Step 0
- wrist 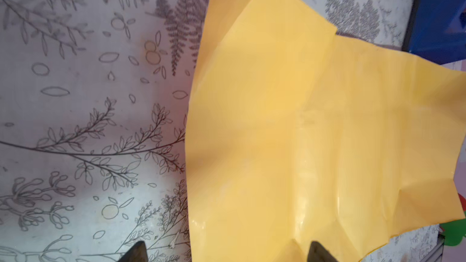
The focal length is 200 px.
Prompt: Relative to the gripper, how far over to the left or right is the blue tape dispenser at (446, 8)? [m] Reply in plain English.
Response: The lateral shift required before the jaws line up with the blue tape dispenser at (446, 8) is 0.313 m right.

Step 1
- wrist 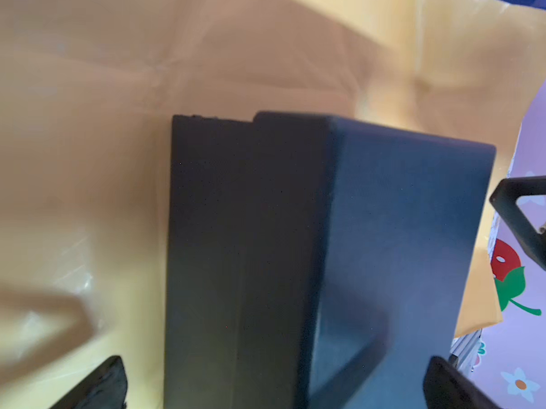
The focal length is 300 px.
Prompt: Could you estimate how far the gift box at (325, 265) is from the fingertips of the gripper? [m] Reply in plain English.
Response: Measured from the fingertips, the gift box at (325, 265) is 0.047 m away.

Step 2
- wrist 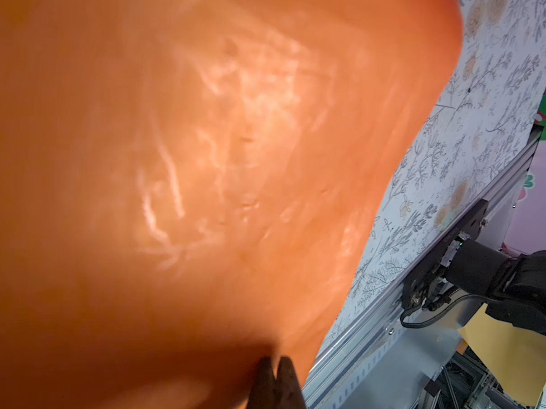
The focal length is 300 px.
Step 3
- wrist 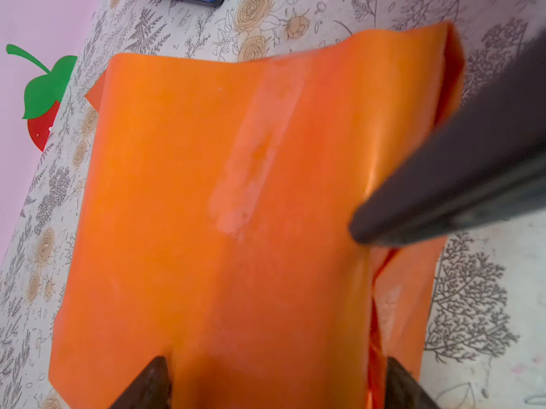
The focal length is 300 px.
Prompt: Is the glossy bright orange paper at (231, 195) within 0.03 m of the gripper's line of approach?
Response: Nope

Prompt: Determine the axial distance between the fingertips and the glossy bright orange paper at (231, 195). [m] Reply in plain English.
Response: The along-axis distance from the fingertips to the glossy bright orange paper at (231, 195) works out to 0.029 m.

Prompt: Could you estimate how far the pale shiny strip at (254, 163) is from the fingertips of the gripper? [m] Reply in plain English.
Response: The distance separating the pale shiny strip at (254, 163) from the fingertips is 0.062 m.

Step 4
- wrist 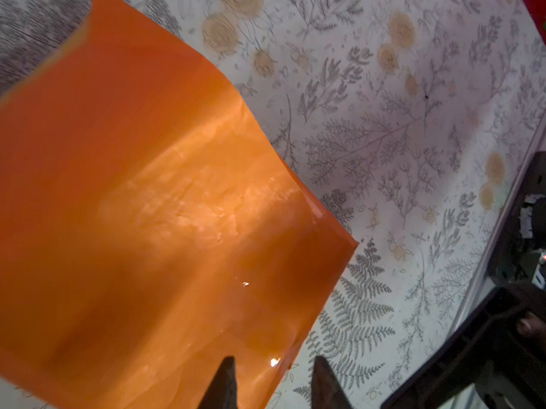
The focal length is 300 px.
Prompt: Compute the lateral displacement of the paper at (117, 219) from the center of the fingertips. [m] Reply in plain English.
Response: The arm's lateral step to align the jaws with the paper at (117, 219) is 0.064 m left.

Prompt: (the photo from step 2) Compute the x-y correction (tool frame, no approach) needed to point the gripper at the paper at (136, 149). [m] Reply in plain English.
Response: In the plane perpendicular to the gripper's axis, the tool must move to align with the paper at (136, 149) by 0.020 m left and 0.074 m up.

